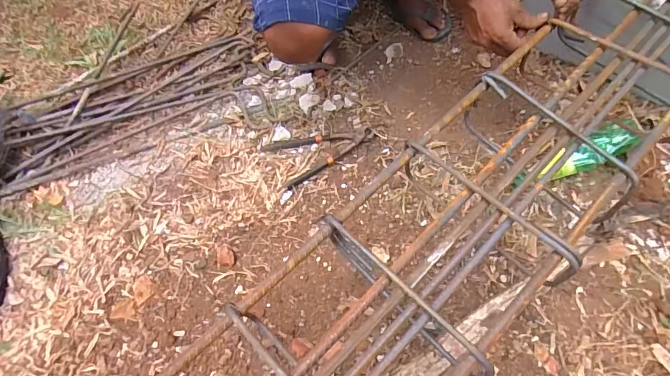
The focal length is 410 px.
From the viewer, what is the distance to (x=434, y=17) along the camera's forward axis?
92.4 centimetres

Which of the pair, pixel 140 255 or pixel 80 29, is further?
pixel 80 29

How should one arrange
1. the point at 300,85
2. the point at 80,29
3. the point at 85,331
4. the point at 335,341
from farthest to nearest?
the point at 80,29, the point at 300,85, the point at 85,331, the point at 335,341

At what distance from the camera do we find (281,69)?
0.910 m

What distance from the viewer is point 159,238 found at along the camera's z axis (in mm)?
706

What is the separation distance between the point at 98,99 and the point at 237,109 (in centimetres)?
30.6

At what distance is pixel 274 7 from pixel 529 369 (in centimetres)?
60.1

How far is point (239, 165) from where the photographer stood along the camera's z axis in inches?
31.41

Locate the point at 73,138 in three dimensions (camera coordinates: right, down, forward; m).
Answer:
(-0.525, -0.099, 0.820)

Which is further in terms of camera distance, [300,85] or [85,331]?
[300,85]

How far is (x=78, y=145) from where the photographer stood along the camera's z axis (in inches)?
32.09

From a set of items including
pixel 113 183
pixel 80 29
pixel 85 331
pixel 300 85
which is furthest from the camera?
pixel 80 29

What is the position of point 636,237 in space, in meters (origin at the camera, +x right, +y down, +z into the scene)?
(0.486, 0.080, 0.660)

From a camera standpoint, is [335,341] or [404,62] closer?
[335,341]

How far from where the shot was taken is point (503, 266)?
2.158 feet

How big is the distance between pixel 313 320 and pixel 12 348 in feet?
1.525

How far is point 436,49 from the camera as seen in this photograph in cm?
89.7

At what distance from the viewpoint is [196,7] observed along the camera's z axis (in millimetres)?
1030

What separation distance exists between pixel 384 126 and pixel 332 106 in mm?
118

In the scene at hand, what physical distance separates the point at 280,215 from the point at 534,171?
1.346ft

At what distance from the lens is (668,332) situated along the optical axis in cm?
58.8

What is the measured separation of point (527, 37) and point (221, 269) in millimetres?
597

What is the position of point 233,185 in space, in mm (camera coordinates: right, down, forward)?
(-190, -5, 763)
